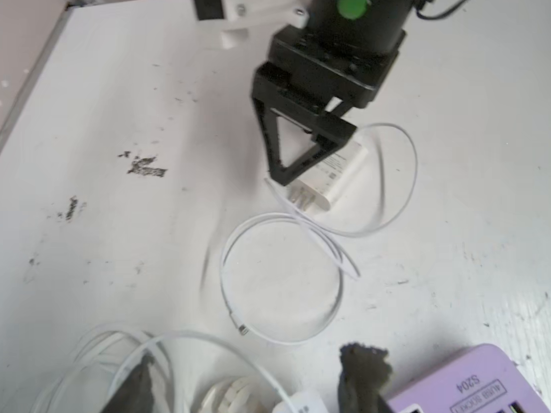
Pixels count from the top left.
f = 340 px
Q1. Rejecting the object shown higher in the frame, which of the white charger plug near (330, 176) or the beige three-pin plug near (231, 405) would be chosen?
A) the beige three-pin plug
B) the white charger plug
A1. A) the beige three-pin plug

Q2. Asked which side of the beige three-pin plug near (231, 405) the white charger plug near (330, 176) is on, which answer would be a lie, left or right?
A) right
B) left
A2. B) left

Q3. If I exchange the positions of the beige three-pin plug near (231, 405) and the white charger plug near (330, 176), which way does the beige three-pin plug near (231, 405) travel in this photo, left or right?
A) right
B) left
A3. A) right

